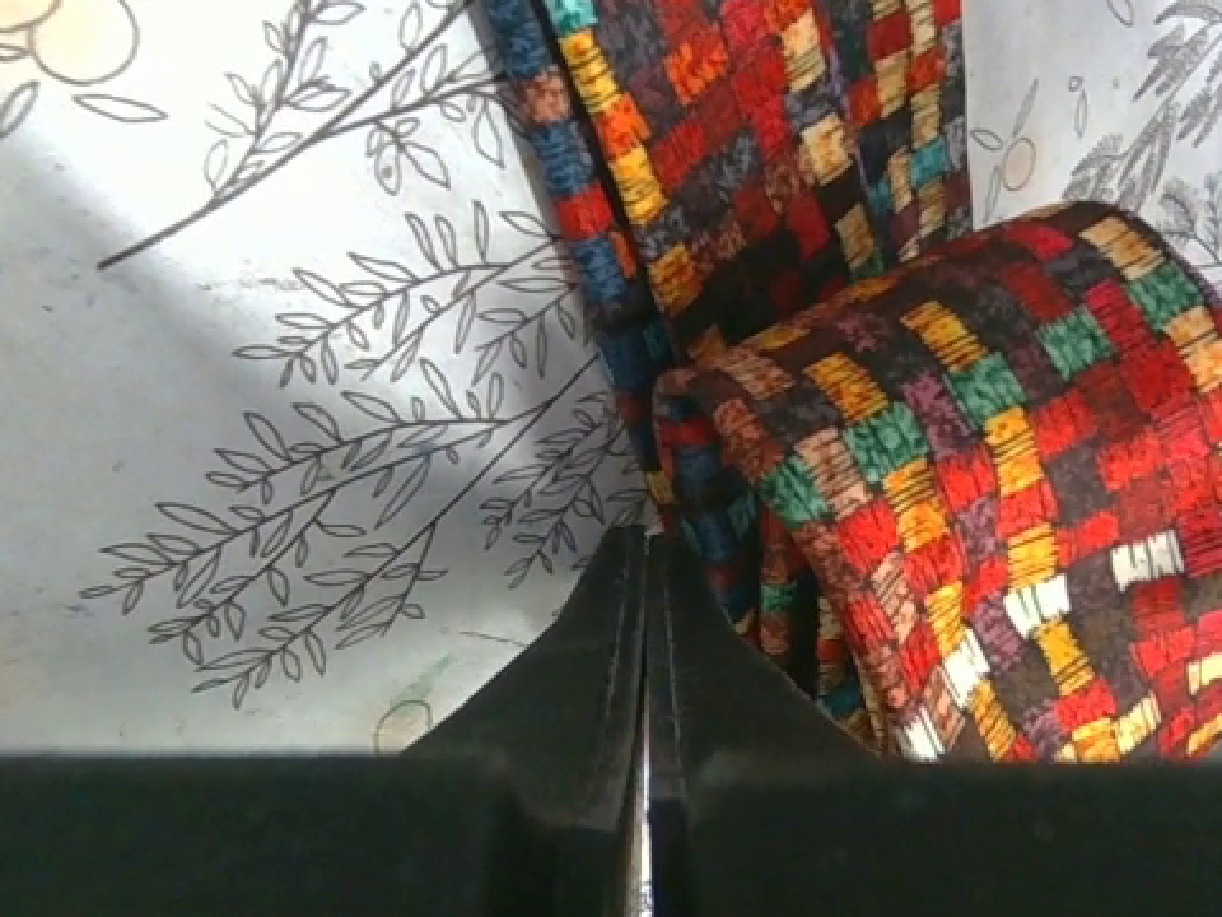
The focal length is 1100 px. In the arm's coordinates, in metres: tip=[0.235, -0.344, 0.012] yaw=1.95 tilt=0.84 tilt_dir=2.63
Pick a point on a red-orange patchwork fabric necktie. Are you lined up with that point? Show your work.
Red-orange patchwork fabric necktie: pixel (966, 449)
Where the gripper would land if it went straight down: (651, 549)
Error right in the picture ≈ 0.008 m
Error up in the picture ≈ 0.027 m
Picture right, in the arm's axes = (cos(yaw), sin(yaw)) = (cos(1.95), sin(1.95)) = (-0.370, 0.929)
Picture up, in the arm's axes = (-sin(yaw), cos(yaw)) = (-0.929, -0.370)
Move = error right × picture right + error up × picture up = 0.008 × (-0.370, 0.929) + 0.027 × (-0.929, -0.370) = (-0.028, -0.003) m
Target = tip + move = (0.235, -0.344) + (-0.028, -0.003) = (0.207, -0.347) m
Length of the move = √((-0.028)² + (-0.003)²) = 0.028 m
Lined up (within 0.02 m)? 0.028 ≥ 0.02, so no
